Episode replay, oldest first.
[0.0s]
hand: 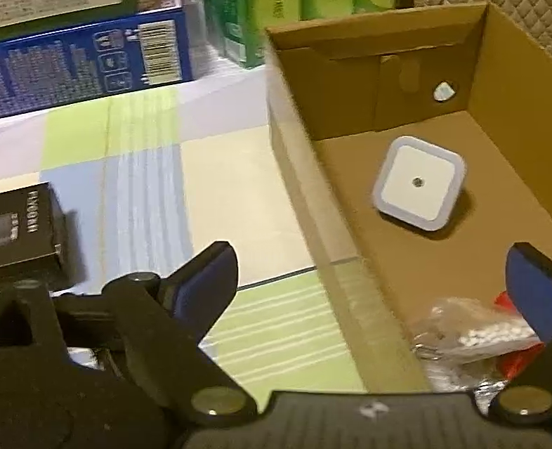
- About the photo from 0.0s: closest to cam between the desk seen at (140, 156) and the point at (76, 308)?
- the point at (76, 308)
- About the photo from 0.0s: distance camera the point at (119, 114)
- approx. 53.0 centimetres
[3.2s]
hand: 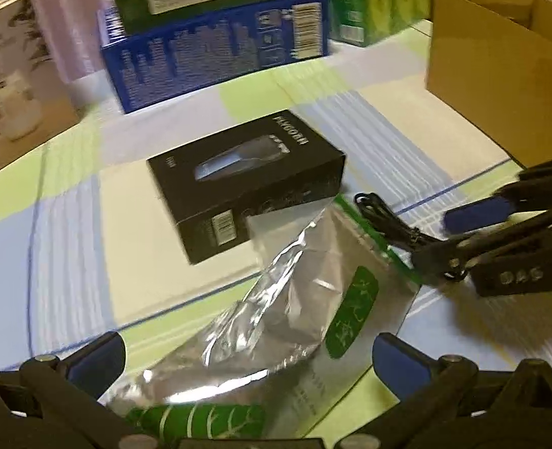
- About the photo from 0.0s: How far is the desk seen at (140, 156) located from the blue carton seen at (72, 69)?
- approx. 12.9 centimetres
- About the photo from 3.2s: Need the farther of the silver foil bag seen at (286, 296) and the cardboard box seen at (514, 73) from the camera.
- the cardboard box
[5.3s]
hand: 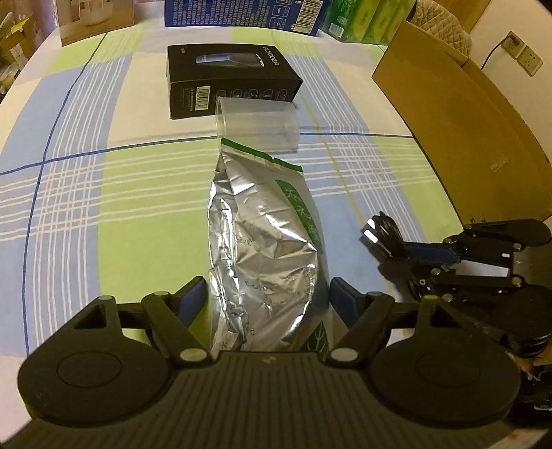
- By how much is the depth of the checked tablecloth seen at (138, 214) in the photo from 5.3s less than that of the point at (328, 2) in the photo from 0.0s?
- 40.2 centimetres
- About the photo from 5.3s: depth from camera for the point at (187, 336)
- approx. 6.9 centimetres
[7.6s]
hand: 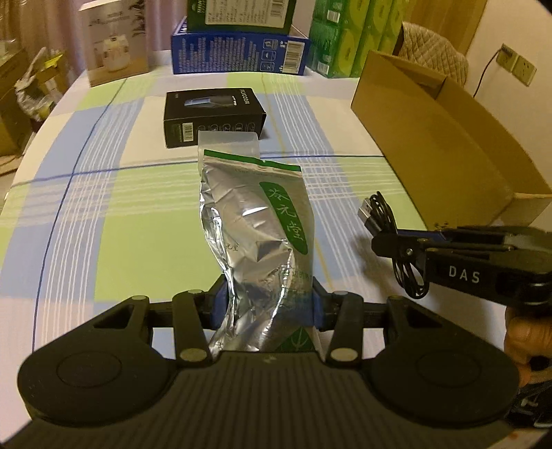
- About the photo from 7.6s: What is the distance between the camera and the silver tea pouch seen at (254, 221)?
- approx. 13.8 centimetres
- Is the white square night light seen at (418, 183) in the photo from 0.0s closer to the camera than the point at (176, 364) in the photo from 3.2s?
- nope
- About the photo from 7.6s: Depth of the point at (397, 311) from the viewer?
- approx. 8.0 centimetres
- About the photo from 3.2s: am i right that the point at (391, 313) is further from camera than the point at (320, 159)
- nope
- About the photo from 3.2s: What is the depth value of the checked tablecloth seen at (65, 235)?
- approx. 29.1 centimetres
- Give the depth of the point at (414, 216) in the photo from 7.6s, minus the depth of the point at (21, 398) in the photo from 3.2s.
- 23.0 centimetres
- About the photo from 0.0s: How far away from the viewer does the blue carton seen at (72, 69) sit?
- approx. 51.1 centimetres
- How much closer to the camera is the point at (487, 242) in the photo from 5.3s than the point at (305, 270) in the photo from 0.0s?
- 25.8 centimetres
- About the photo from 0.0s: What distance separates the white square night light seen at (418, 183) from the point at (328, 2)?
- approx. 29.5 centimetres
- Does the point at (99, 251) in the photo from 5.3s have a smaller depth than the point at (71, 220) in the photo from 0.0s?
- yep
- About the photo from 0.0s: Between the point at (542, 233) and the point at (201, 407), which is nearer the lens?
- the point at (201, 407)
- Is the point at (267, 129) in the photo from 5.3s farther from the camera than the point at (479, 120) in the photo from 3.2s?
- nope
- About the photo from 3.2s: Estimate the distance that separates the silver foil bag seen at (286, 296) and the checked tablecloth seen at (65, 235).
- approx. 20.9 centimetres
